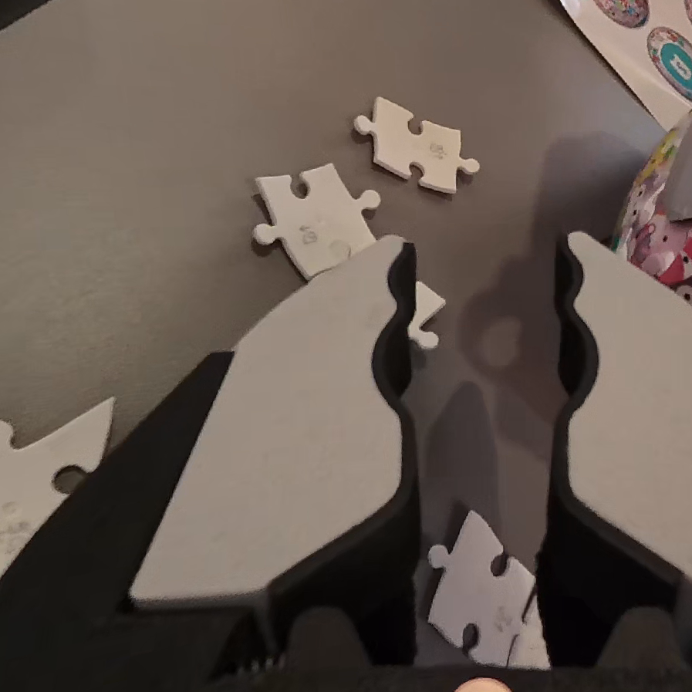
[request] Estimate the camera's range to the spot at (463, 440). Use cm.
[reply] 17.6 cm
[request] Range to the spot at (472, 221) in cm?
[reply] 19.7 cm
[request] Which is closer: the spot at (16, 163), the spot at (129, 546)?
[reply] the spot at (129, 546)
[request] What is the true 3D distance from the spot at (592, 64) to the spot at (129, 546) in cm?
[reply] 25.1 cm
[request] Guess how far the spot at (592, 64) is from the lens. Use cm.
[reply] 23.9 cm
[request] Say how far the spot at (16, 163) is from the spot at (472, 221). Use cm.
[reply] 12.0 cm
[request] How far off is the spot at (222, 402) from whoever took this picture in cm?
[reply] 9.1 cm
